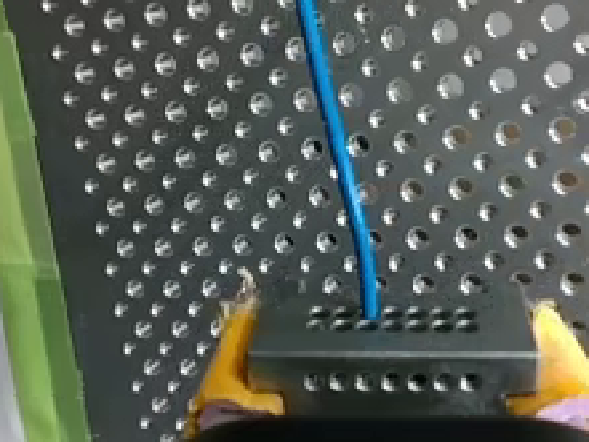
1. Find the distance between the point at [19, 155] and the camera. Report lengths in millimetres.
It's about 387 mm away.
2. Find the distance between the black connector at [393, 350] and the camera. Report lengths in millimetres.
It's about 112 mm away.
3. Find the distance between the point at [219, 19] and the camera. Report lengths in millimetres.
It's about 328 mm away.
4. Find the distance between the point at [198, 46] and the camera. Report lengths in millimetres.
It's about 335 mm away.
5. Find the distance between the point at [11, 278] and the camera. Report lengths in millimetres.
It's about 413 mm away.
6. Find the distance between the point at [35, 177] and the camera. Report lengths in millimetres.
It's about 388 mm away.
